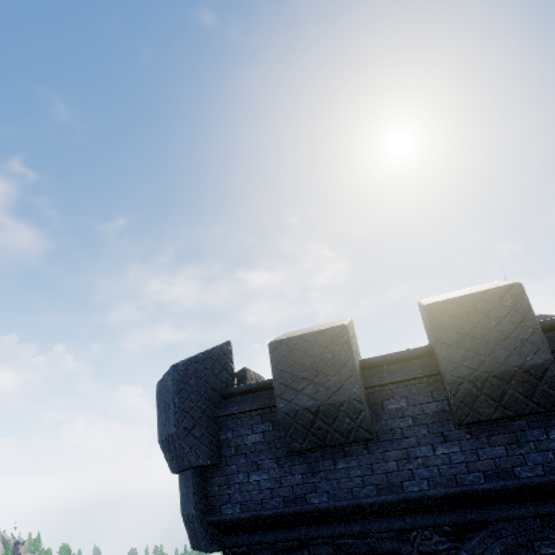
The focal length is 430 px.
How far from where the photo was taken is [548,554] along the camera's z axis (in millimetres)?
6544

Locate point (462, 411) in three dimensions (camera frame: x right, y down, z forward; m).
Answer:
(2.61, 1.95, 6.08)

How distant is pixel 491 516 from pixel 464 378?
6.27ft

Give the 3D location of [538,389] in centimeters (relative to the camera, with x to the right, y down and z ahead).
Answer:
(350, 155, 588)

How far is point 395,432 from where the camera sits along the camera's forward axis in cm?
654

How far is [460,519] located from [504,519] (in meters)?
0.56

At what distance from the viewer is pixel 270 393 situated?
7435mm

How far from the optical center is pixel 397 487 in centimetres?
623

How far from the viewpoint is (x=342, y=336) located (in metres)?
6.87

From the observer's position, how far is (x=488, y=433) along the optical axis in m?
6.16

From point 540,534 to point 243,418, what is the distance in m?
4.61

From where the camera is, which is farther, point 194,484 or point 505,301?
point 194,484

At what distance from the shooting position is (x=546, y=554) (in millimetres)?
6553

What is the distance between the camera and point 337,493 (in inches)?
253

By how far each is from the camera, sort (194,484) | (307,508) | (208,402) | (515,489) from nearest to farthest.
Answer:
(515,489), (307,508), (194,484), (208,402)

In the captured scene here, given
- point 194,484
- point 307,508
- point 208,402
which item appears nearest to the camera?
point 307,508

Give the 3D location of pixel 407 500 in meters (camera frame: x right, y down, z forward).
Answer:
(1.88, 3.28, 6.09)

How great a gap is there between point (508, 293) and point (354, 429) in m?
2.99

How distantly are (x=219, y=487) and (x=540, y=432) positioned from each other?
4.96m

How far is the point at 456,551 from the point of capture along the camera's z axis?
6.08 m

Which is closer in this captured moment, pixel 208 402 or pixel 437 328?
pixel 437 328

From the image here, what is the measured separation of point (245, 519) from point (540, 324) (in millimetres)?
5473

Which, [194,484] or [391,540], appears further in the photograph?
[194,484]
